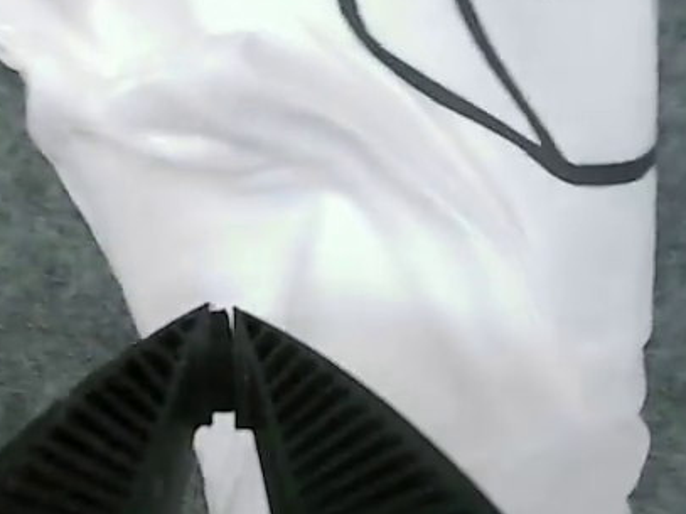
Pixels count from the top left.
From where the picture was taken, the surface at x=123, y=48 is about 14 centimetres away.
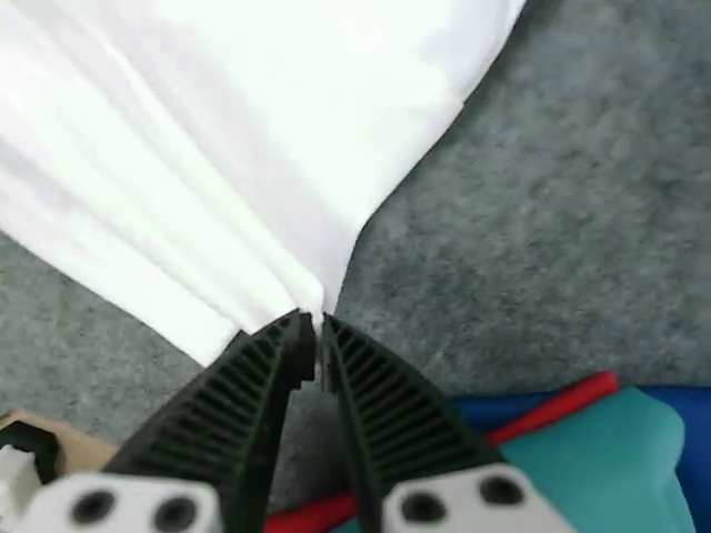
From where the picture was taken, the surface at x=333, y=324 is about 13 centimetres away.
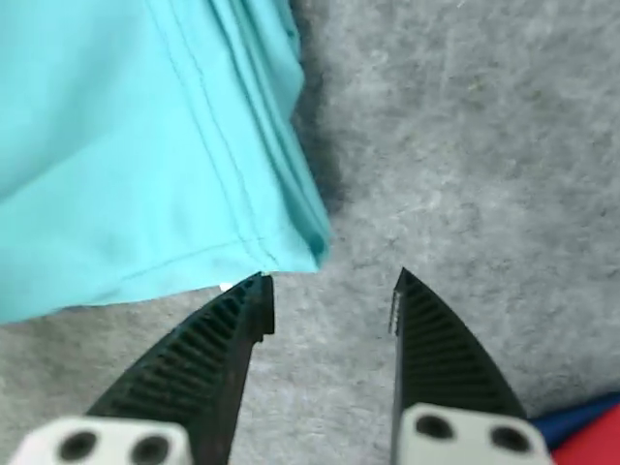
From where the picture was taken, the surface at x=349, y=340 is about 19 centimetres away.
